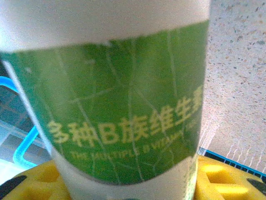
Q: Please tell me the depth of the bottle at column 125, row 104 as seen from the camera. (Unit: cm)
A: 4.0 cm
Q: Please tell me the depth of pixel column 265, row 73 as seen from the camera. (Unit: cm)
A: 14.4 cm
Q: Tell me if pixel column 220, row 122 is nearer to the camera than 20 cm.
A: no
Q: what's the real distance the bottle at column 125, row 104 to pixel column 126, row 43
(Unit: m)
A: 0.014 m
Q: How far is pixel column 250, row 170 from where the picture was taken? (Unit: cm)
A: 49.8 cm
